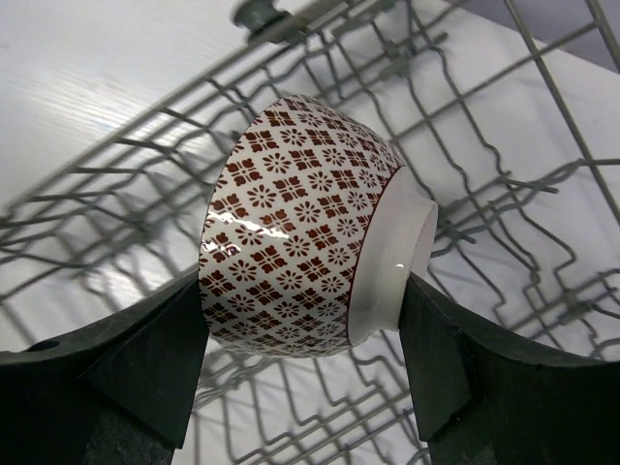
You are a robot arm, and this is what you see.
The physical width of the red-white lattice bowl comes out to 6.7 cm.
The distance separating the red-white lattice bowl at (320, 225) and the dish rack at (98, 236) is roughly 25.3 cm.
